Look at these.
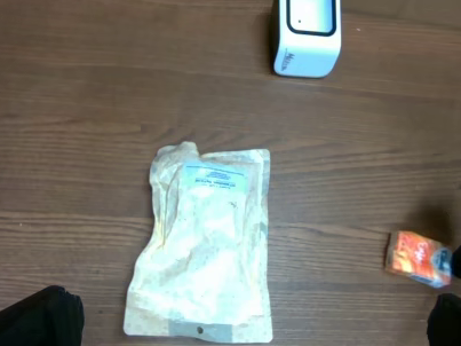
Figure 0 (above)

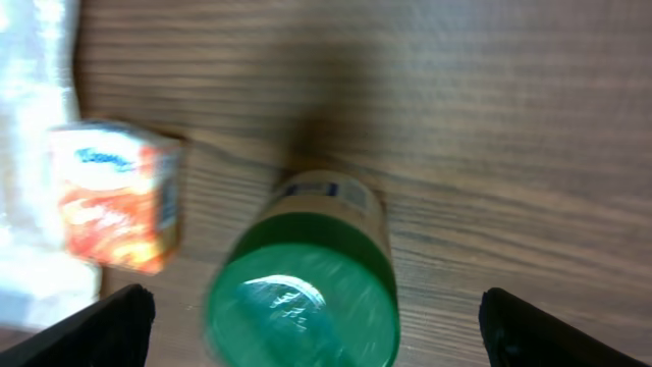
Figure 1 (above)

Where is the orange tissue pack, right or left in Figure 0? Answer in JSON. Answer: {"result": "right"}
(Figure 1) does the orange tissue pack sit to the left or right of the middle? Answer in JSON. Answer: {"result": "left"}
